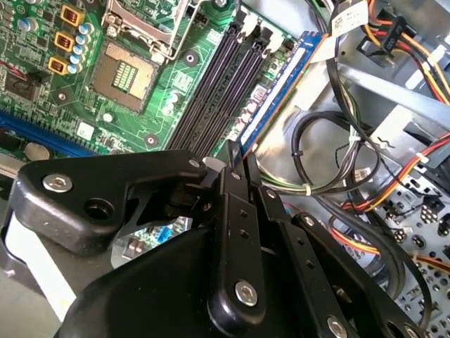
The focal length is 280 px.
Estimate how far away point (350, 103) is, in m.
0.193
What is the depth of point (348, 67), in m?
0.179
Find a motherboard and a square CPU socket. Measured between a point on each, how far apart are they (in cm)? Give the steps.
Motherboard: at (110, 77), depth ≈ 20.9 cm
Square CPU socket: at (124, 77), depth ≈ 21.0 cm
Gap across the image ≈ 1.0 cm
Depth gap = 21.0 - 20.9 = 0.1 cm
Total distance = sqrt(gap across the image^2 + depth gap^2) = sqrt(1.0^2 + 0.1^2) = 1.0 cm
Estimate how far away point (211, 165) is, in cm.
13.2
